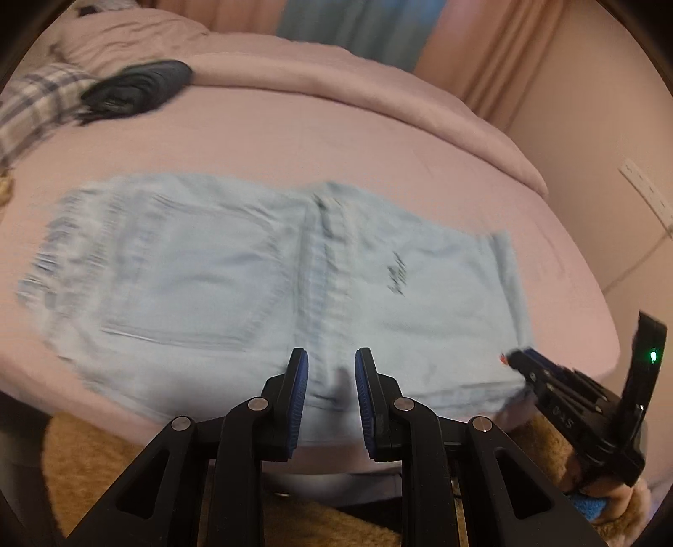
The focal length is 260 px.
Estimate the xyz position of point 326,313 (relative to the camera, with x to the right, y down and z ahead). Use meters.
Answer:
(-0.007, 0.017, 0.160)

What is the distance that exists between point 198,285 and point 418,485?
0.147m

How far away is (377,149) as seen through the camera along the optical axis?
1.283 feet

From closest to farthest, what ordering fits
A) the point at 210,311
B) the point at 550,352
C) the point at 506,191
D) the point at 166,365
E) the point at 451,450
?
the point at 451,450, the point at 166,365, the point at 210,311, the point at 550,352, the point at 506,191

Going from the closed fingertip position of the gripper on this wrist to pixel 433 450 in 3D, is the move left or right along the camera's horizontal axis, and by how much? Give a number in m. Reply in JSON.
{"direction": "right", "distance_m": 0.025}

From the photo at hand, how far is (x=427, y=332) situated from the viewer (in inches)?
7.20

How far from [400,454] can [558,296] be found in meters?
0.446

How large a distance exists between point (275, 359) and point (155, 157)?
0.273 meters

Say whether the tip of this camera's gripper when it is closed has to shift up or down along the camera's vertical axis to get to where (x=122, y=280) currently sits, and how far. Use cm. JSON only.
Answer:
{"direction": "up", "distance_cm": 3.8}

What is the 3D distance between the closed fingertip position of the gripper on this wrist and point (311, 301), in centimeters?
4.3

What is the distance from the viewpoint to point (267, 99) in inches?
16.60

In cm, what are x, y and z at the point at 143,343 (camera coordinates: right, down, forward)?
(-10.7, 3.2, 11.2)

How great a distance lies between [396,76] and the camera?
77.1 cm

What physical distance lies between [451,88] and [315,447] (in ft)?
5.390

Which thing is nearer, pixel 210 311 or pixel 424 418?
pixel 424 418

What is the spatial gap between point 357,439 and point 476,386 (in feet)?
0.339

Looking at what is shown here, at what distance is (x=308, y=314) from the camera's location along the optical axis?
15.7 centimetres

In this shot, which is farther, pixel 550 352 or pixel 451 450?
pixel 550 352

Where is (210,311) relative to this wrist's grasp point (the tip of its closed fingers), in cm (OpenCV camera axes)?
(-7.2, -2.0, 0.6)

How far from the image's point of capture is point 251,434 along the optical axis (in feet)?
0.200

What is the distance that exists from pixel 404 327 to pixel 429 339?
0.022 m

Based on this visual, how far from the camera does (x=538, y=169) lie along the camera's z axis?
3.300ft

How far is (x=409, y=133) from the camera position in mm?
522

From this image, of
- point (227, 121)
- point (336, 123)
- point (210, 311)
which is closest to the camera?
point (210, 311)

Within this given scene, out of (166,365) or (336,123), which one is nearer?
(166,365)

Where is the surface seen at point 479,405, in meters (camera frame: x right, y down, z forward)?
(0.107, 0.092, 0.165)

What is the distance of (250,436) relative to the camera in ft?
0.197
